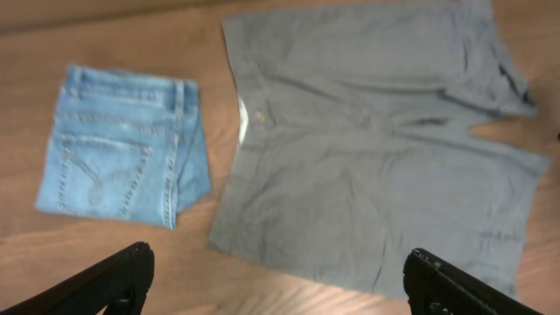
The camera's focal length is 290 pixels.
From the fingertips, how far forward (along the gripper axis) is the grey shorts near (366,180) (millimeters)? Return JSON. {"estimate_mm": 356}
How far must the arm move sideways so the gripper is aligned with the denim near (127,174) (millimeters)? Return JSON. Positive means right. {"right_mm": -245}
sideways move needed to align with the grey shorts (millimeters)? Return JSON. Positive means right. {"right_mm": 147}
